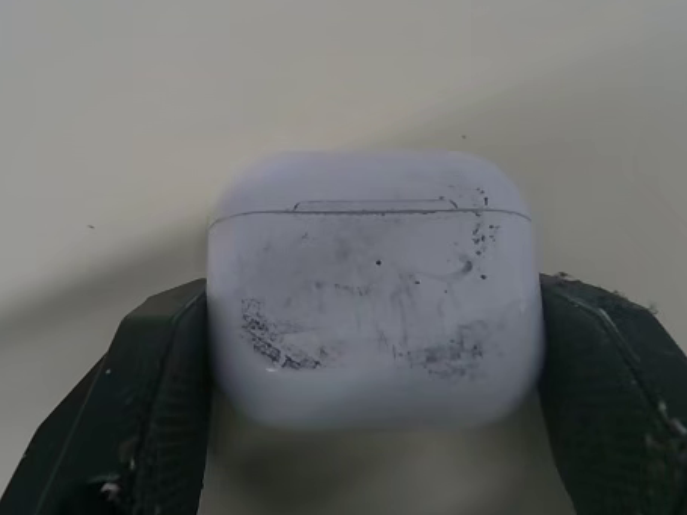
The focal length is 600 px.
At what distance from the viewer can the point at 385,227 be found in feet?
0.28

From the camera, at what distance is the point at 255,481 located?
95 millimetres

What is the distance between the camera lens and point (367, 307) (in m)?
0.08

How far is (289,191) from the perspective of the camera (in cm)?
8.7

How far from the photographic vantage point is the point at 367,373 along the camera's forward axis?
8.0 centimetres

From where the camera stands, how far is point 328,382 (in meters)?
0.08

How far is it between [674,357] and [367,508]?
0.05 meters

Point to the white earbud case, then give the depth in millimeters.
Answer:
(372, 287), 82 millimeters

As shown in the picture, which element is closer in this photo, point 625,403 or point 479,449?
point 625,403

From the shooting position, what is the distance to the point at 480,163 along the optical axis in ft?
0.30

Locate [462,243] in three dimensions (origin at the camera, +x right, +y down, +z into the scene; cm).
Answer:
(1.7, -0.2, 8.4)

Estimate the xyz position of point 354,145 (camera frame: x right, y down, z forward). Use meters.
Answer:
(0.002, -0.022, 0.116)

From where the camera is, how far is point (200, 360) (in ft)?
0.28

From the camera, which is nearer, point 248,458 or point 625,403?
point 625,403

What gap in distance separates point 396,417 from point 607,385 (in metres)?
0.03

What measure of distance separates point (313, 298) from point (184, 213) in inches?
1.55
